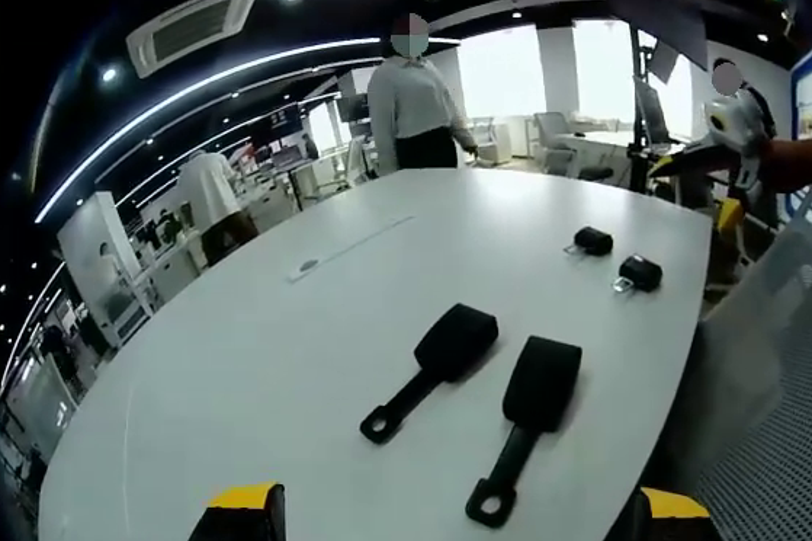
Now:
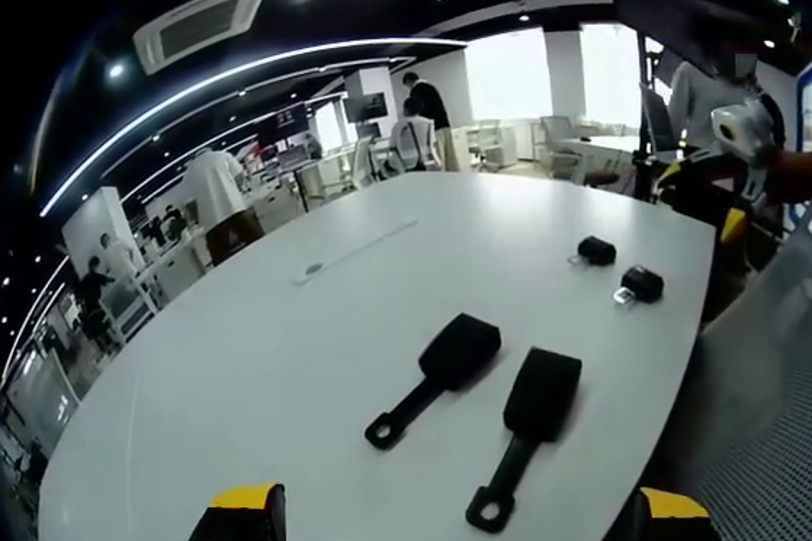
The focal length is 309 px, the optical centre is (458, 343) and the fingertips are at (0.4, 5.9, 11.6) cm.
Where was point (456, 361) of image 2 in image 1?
[453, 352]
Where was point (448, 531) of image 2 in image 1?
[447, 526]
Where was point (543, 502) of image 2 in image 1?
[545, 495]
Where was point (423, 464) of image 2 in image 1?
[420, 458]
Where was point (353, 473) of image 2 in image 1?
[349, 468]
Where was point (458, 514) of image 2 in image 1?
[457, 507]
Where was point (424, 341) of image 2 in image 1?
[420, 333]
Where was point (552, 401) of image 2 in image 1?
[552, 390]
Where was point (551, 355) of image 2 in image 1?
[550, 343]
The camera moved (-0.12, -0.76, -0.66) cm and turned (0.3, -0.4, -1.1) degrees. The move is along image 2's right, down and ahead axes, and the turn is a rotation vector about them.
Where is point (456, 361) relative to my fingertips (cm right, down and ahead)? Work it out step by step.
Match in image 1: (453, 352)
Lens distortion: small
Corrected for the turn = (453, 352) rotated by (-0.3, 0.4, 1.1) degrees = (455, 354)
Shift in y = 354 − 361 = -7 px, too small to triangulate
Depth ≈ 28.1 cm
Right of the camera = (x − centre x) × depth ÷ focal length = (456 − 458) × 28.1 ÷ 309 = -0.2 cm
Down from the camera = (y − centre y) × depth ÷ focal length = (361 − 343) × 28.1 ÷ 309 = 1.6 cm
From the fingertips = (right, down, depth) − fingertips = (-0.2, 1.6, 28.1) − (0.4, 5.9, 11.6) = (-0.6, -4.3, 16.5) cm
Between the fingers? no
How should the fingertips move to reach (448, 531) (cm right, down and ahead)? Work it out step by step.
Match in image 1: (447, 526)
Lens distortion: too large to triangulate
Depth ≈ 19.3 cm
Right of the camera ≈ -0.7 cm
Down from the camera ≈ 13.5 cm
From the fingertips = (right, down, depth) − fingertips = (-0.7, 13.5, 19.3) − (0.4, 5.9, 11.6) = (-1.1, 7.6, 7.7) cm
Between the fingers? no
